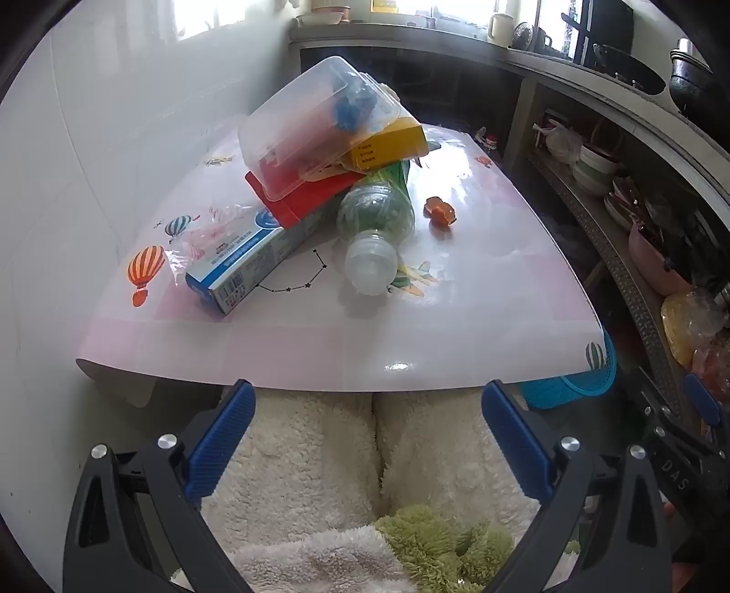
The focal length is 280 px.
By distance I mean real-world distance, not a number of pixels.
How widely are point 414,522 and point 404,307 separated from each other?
17.0cm

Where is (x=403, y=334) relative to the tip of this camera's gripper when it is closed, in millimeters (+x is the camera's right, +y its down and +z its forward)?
(29, -15, 82)

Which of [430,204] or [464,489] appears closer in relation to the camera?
[464,489]

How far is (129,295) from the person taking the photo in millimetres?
224

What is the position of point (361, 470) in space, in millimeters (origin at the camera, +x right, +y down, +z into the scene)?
(-3, 134, 204)

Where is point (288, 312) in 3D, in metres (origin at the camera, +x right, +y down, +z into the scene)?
(-0.062, 0.004, 0.222)

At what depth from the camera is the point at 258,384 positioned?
18.4cm

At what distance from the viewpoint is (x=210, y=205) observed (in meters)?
0.315

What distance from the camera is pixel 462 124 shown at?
113.3cm

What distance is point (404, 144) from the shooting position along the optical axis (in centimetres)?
22.1

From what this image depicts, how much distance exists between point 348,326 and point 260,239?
4.22 inches

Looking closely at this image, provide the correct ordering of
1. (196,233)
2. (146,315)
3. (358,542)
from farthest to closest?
(196,233) > (146,315) > (358,542)

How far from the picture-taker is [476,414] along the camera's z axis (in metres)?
0.201

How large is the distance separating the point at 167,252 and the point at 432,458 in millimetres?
347

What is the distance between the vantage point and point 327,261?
0.257 m

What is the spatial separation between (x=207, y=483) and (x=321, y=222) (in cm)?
26.1

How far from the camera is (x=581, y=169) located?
63.7 centimetres

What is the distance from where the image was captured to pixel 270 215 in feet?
0.810

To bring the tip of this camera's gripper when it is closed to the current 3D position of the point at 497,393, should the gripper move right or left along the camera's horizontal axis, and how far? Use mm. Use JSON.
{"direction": "right", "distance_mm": 51}

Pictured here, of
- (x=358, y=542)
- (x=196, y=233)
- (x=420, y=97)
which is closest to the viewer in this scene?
(x=358, y=542)

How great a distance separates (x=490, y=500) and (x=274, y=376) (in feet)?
0.640

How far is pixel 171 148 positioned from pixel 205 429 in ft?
1.754

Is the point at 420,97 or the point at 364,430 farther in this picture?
the point at 420,97

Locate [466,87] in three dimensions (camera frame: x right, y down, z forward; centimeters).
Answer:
(51.4, -112.6, 103.8)

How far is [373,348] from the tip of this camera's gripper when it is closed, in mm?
74

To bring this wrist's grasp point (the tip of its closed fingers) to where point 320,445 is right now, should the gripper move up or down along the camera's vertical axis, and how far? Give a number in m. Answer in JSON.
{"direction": "down", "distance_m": 0.065}

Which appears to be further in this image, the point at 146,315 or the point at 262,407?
the point at 146,315
